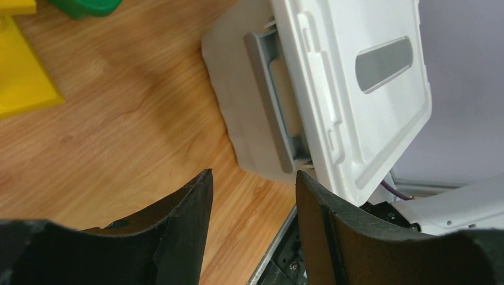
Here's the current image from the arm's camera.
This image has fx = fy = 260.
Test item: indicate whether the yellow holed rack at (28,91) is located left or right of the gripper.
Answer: Left
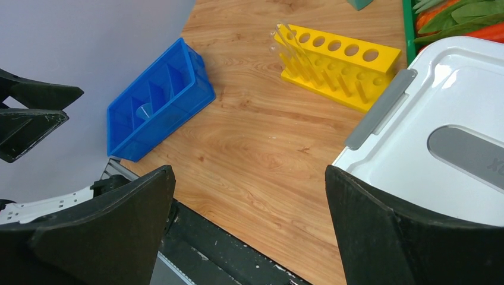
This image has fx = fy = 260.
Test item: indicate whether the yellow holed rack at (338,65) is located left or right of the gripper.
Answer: Right
